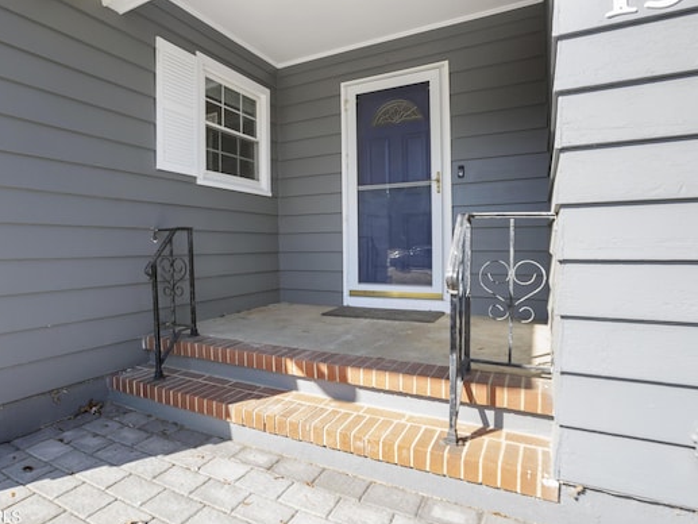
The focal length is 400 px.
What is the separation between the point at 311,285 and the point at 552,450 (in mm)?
2869

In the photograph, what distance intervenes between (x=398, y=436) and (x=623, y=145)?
136cm

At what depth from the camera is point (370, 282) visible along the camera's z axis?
3.92 metres

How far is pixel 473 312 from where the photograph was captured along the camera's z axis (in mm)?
3610

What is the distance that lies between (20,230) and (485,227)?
325 cm

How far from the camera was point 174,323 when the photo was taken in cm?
262

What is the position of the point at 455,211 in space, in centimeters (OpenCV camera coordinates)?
(91, -44, 353)

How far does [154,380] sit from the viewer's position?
2.43 m

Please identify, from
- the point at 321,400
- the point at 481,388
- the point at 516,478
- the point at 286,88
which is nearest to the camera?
the point at 516,478

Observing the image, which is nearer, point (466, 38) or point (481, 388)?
point (481, 388)

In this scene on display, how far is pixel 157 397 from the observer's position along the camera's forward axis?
7.58 ft

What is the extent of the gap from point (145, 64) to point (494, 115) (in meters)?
2.73

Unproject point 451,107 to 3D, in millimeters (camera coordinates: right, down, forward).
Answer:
(876, -1335, 3522)

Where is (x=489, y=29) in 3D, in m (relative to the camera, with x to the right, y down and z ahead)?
(1.15, -1.92, 3.37)

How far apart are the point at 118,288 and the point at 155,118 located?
1.26 meters

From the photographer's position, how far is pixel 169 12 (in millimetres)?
2941

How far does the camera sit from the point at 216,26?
3.33 meters

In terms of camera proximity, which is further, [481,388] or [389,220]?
[389,220]

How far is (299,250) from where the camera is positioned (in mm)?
4170

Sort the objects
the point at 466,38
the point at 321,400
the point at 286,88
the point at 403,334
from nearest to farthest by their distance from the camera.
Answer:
the point at 321,400 → the point at 403,334 → the point at 466,38 → the point at 286,88

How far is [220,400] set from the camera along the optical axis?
84.9 inches

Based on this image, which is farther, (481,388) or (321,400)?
(321,400)

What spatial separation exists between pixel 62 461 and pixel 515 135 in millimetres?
3649
